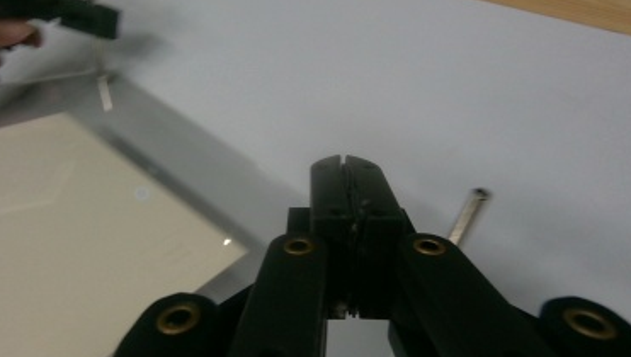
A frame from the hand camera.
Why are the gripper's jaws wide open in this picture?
They aren't wide open; the two jaws are closed together.
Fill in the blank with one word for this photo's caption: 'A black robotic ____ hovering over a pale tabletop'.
Gripper
Measure how much further back point (x=351, y=356) is relative to point (x=368, y=225). Give it in meters.
0.095 meters farther.
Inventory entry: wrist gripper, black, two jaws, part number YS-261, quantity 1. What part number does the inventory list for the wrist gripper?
Part number YS-261
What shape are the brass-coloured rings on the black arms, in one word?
Round
Which is closer to the camera if you compare the small metal rod near (x=466, y=215) and point (x=293, y=259)?
The nearer one is point (x=293, y=259).
